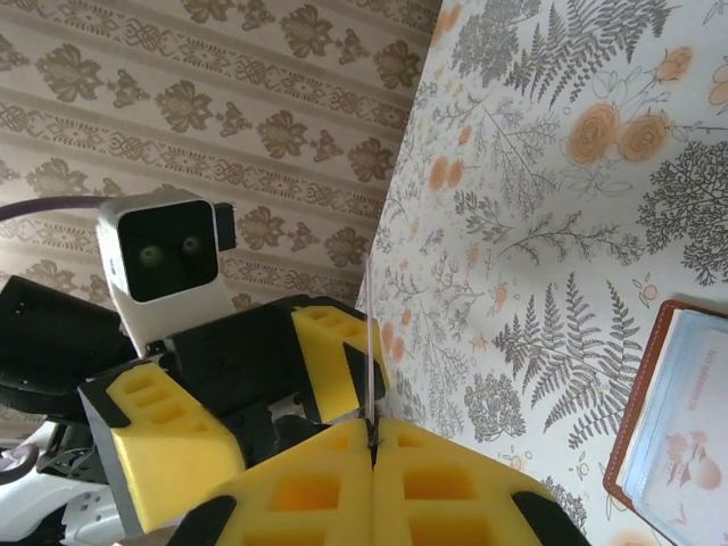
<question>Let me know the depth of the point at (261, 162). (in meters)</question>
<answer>About 0.64 m</answer>
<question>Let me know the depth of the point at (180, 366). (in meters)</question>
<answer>About 0.19 m</answer>
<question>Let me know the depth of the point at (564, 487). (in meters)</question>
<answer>About 0.26 m</answer>
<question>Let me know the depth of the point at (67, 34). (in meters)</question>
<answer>About 0.54 m</answer>
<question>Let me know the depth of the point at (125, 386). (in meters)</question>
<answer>About 0.16 m</answer>
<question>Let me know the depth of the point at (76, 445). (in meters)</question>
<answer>About 0.28 m</answer>
